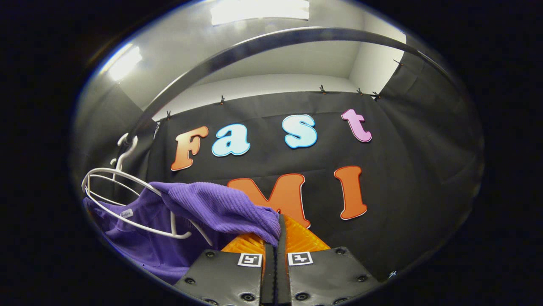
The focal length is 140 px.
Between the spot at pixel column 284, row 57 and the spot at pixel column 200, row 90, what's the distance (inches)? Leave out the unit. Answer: 56.9
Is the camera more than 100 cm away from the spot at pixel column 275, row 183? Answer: no
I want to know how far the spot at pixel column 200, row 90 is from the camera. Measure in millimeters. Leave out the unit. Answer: 1717
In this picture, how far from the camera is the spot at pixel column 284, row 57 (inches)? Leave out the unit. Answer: 61.6
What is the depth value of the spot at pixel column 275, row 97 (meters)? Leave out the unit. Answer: 0.970
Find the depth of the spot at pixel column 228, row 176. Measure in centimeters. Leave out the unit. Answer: 71.7
